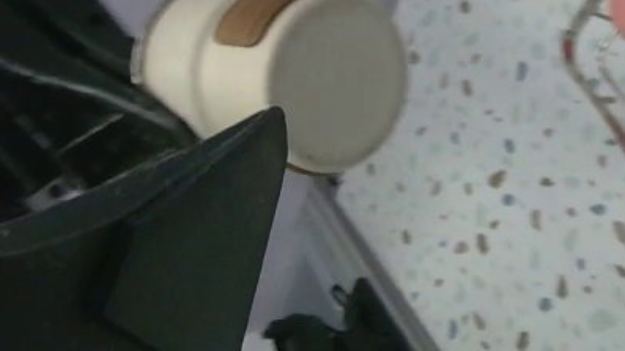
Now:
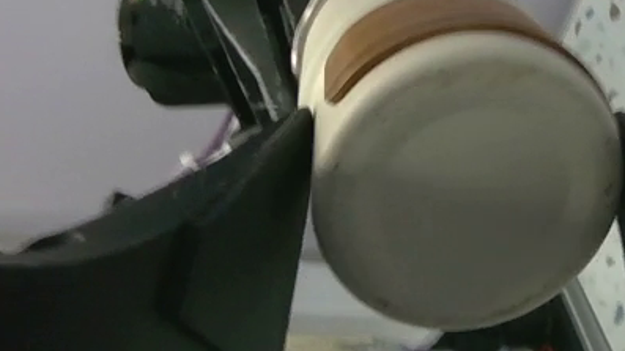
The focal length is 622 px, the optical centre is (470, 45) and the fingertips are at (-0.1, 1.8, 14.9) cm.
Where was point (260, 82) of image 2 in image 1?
[108, 98]
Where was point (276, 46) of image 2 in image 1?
[105, 73]
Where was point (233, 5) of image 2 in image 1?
[38, 57]
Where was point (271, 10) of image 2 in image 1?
[80, 53]
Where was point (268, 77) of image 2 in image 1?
[116, 91]
